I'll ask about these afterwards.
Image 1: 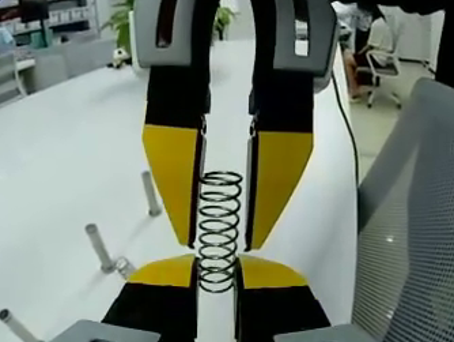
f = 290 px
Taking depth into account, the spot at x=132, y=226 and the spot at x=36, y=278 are 0.134 meters apart.
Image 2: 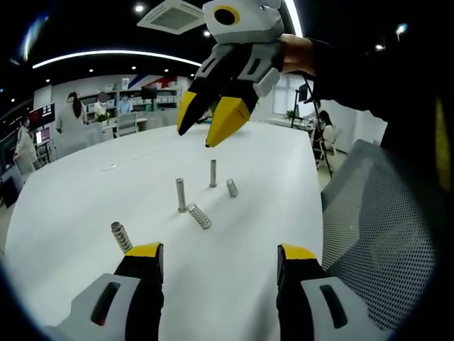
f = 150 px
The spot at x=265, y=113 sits 5.253 meters from the camera.
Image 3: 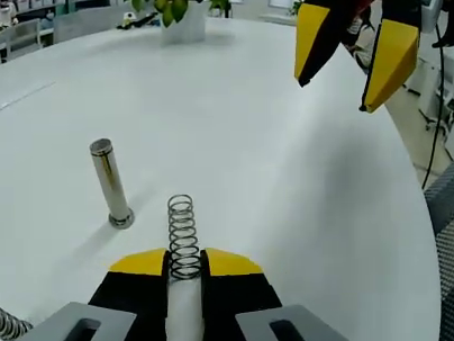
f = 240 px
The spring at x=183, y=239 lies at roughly 0.135 meters from the camera.
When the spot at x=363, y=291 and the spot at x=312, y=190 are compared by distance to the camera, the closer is the spot at x=363, y=291.
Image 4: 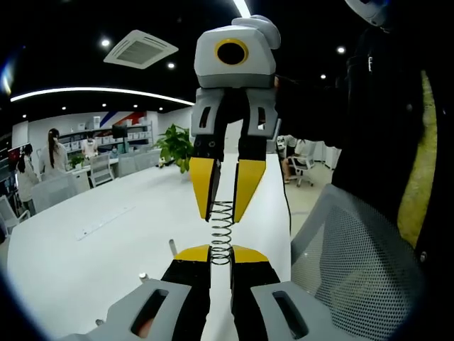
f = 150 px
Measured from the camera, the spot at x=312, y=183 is 2.818 meters away.
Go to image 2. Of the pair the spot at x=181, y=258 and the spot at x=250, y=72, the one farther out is the spot at x=181, y=258.
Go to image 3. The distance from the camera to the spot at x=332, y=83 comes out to 0.394 meters.
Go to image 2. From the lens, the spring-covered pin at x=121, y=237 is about 0.123 meters away.
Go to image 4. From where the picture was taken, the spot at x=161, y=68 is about 2.871 meters away.
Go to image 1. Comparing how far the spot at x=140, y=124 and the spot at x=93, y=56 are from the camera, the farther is the spot at x=93, y=56.
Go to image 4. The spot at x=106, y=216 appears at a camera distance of 0.436 meters.
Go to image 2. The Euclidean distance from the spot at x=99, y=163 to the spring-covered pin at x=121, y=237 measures 0.496 meters.
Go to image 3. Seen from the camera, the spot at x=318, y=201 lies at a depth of 0.168 meters.
